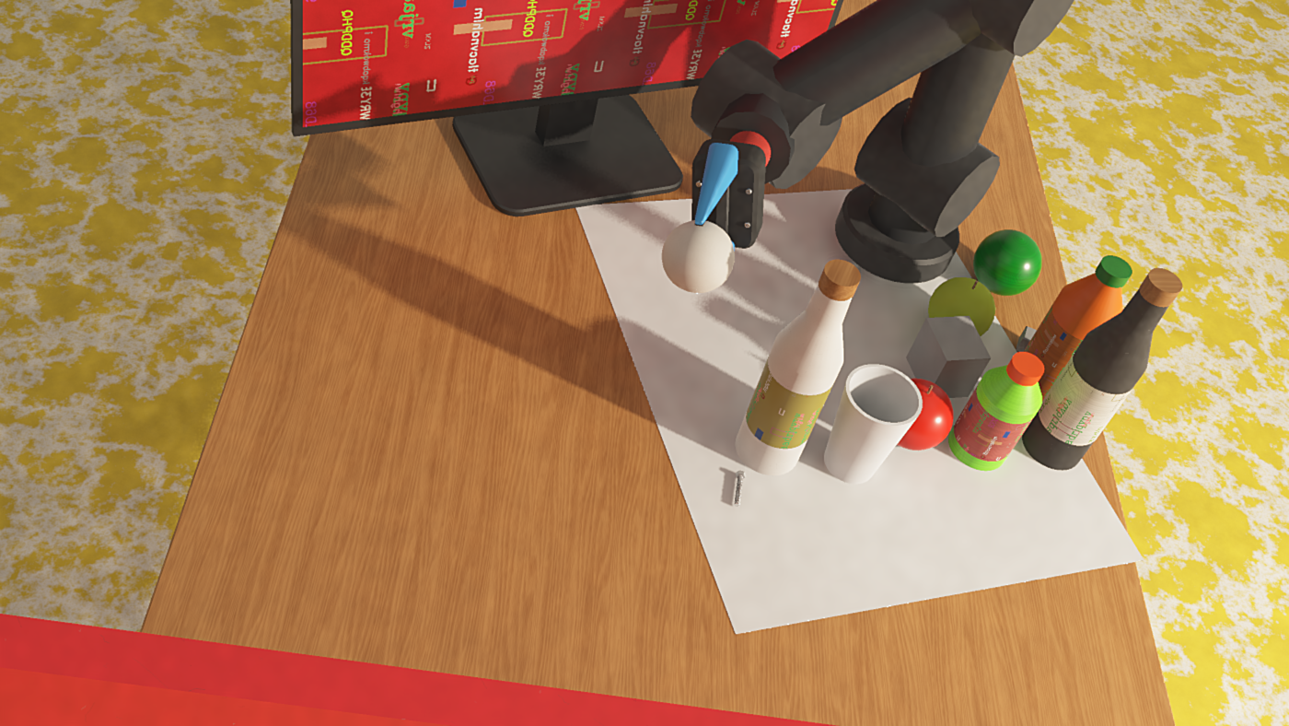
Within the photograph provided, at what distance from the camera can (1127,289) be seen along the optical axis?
2478 mm

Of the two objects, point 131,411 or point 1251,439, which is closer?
point 131,411

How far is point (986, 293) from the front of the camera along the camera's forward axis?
1319 mm

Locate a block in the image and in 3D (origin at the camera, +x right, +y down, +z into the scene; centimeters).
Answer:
[949, 355], at (29.1, -0.7, 125.1)

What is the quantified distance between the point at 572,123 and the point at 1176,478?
1.310 m

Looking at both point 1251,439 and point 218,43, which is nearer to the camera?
point 1251,439

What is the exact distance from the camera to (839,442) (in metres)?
1.170

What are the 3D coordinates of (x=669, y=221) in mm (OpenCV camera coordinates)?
(27, -150, 1388)

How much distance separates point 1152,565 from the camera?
2.044 meters

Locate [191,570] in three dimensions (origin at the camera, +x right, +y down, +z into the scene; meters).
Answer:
(-0.351, 0.161, 1.015)

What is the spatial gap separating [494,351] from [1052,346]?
0.532 m

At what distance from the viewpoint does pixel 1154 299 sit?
3.641 ft

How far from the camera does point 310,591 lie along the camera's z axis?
3.357ft

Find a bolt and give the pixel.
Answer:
(738, 488)

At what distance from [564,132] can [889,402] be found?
477mm

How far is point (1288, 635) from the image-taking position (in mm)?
2005

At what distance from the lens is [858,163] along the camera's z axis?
1.355m

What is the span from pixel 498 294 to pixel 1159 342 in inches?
61.48

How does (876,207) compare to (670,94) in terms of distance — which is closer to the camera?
(876,207)
